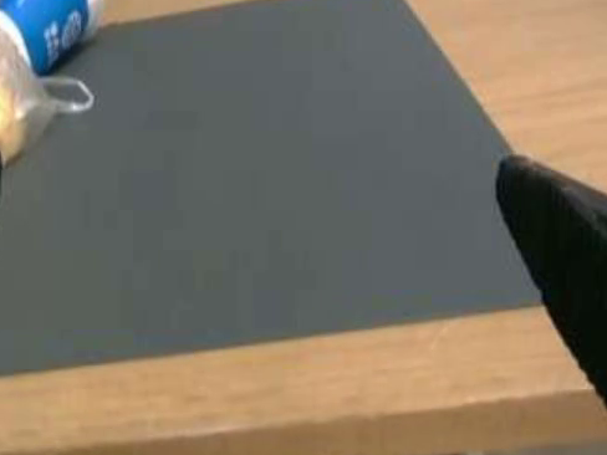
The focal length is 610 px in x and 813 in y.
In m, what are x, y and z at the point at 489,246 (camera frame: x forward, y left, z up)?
(0.284, -0.080, -0.005)

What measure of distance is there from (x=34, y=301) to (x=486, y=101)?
0.271 m

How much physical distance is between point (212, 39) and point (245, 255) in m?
0.261

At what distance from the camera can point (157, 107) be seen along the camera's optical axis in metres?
0.426

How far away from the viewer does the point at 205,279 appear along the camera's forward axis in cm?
28.5

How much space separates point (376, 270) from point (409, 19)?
0.257m

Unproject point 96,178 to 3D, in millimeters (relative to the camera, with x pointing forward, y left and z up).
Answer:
(361, 129, 22)

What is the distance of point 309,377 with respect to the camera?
24.0 cm

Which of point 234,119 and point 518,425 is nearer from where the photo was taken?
point 518,425

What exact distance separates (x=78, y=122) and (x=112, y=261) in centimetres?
15.6

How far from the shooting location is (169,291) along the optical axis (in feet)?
0.923

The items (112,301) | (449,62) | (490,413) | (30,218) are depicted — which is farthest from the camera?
(449,62)

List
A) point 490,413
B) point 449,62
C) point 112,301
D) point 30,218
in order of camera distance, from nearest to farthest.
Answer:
1. point 490,413
2. point 112,301
3. point 30,218
4. point 449,62

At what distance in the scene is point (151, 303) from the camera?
275 mm

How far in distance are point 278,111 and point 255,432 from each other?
0.674 ft

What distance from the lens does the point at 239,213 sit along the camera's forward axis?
321mm

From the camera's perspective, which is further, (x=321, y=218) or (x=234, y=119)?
(x=234, y=119)

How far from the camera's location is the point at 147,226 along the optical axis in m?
0.319

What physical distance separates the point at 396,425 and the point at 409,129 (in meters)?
0.167

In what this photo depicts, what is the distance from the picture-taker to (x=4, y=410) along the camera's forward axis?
0.236 m

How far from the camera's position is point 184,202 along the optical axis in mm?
333

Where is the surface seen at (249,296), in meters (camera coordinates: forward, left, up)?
(0.274, 0.025, -0.023)

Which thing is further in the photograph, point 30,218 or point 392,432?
point 30,218
